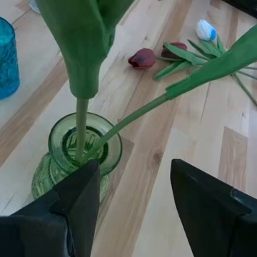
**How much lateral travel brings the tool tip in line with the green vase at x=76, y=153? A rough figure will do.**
Left by 3cm

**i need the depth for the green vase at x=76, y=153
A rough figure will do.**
Around 15cm

